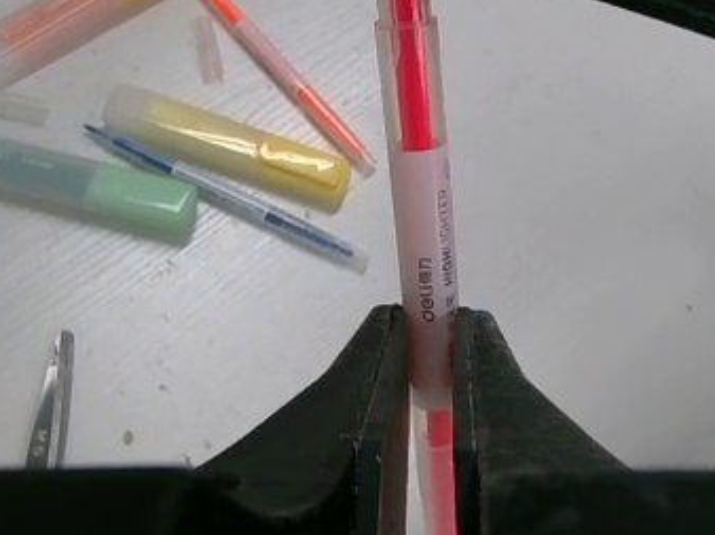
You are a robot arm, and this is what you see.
- Give me the longest visible dimension of the yellow marker at <223, 144>.
- Maybe 11.9 cm.
- 5 cm wide hole, the yellow marker at <223, 144> pass or not
Write 1 for yes and 0 for no.
- 1
- How far is the table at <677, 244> from where the picture was taken?
- Close to 46.3 cm.
- For this photo, is the green marker at <53, 180> or the red-cored pen closer to the camera?
- The red-cored pen is closer.
